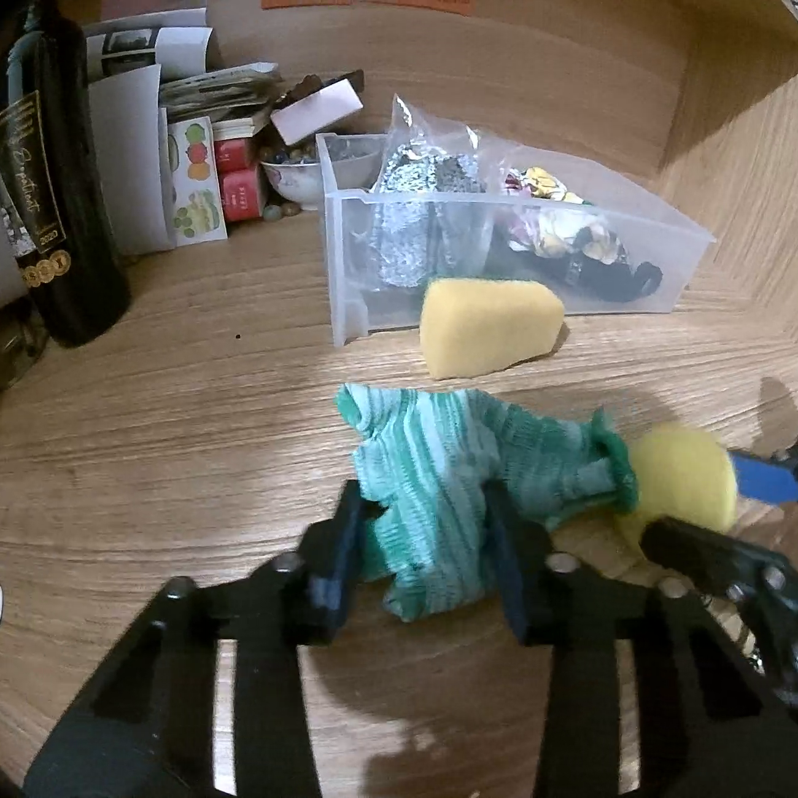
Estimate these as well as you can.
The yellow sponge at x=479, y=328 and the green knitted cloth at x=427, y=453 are 2.6 in apart.
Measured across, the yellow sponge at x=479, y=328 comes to 1.6 in.
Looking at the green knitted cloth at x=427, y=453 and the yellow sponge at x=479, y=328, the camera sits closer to the green knitted cloth.
